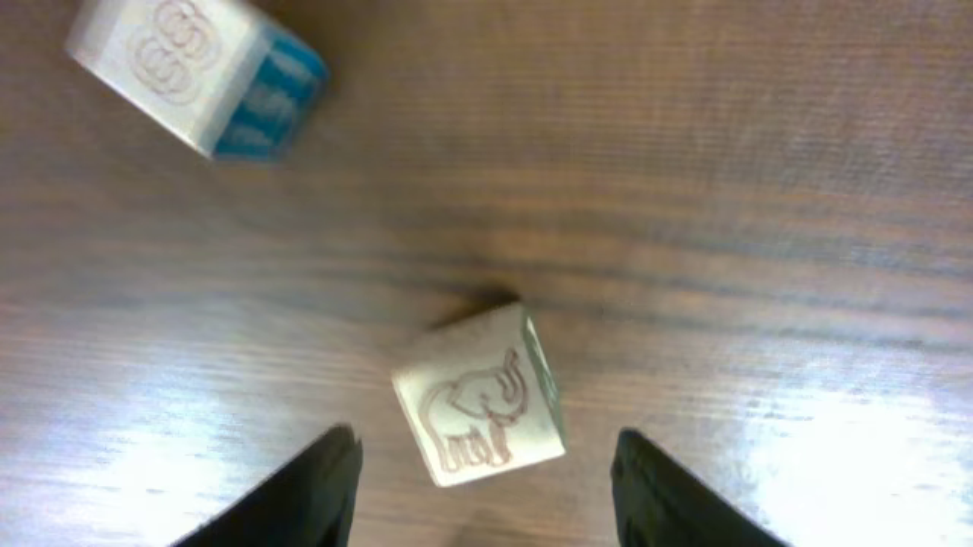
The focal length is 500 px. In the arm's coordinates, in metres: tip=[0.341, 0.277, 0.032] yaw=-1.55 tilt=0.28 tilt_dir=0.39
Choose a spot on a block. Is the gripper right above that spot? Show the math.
Block: pixel (475, 380)
Spot straight below the gripper: (487, 425)
Offset right in the picture ~ -0.003 m
Offset up in the picture ~ 0.010 m
Picture right, in the arm's axes = (cos(yaw), sin(yaw)) = (cos(-1.55), sin(-1.55)) = (0.021, -1.000)
Picture up, in the arm's axes = (-sin(yaw), cos(yaw)) = (1.000, 0.021)
Move = offset right * picture right + offset up * picture up = -0.003 * (0.021, -1.000) + 0.010 * (1.000, 0.021) = (0.010, 0.003) m
Target = tip + move = (0.341, 0.277) + (0.010, 0.003) = (0.351, 0.280) m
Length of the move = sqrt(0.010**2 + 0.003**2) = 0.010 m
Lined up (within 0.02 m)? 0.010 < 0.02, so yes
